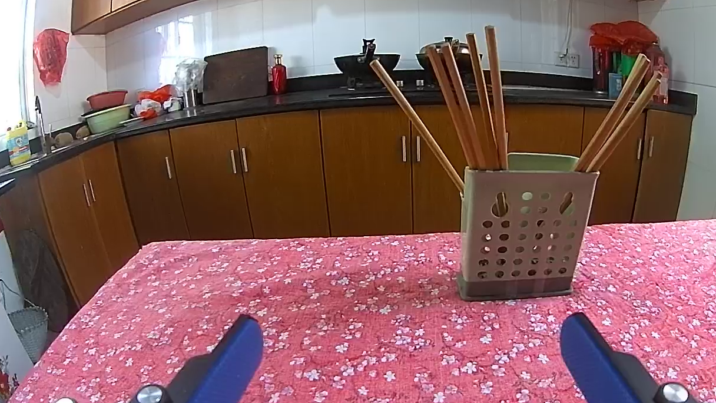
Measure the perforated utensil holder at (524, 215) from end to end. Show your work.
Physical span ≈ 15.4 cm
Opposite edges: (523, 297), (532, 153)
Span in the image = √((532 - 523)² + (297 - 153)²) = 144 px
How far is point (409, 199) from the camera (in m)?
1.580
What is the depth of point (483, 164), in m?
0.310
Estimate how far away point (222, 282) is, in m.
0.389
